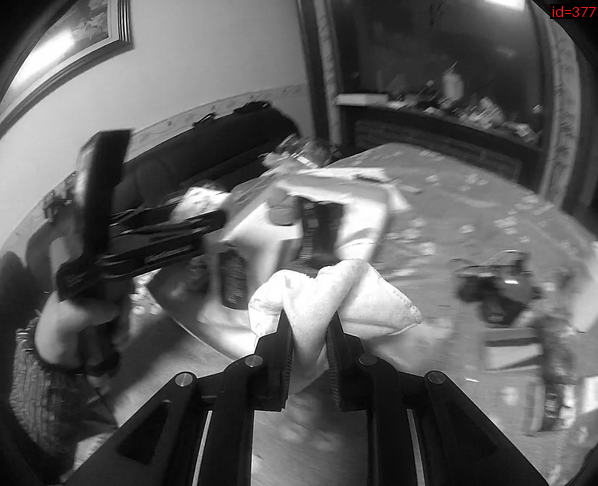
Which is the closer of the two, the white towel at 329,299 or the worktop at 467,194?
the white towel
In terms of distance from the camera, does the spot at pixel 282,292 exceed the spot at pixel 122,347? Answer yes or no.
no
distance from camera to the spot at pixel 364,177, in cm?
about 45.7 centimeters
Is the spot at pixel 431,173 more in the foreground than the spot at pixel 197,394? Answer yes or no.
no
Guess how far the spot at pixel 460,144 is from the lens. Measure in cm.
about 83.5 centimeters
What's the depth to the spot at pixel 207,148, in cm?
about 107.7 centimeters
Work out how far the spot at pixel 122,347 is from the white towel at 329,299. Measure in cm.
about 19.5 centimeters
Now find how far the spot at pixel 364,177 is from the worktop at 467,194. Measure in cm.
about 23.7 centimeters
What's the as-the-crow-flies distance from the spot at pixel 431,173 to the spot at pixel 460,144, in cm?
about 67.7 centimeters
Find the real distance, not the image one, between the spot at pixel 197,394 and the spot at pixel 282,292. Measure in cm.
about 6.5 centimeters
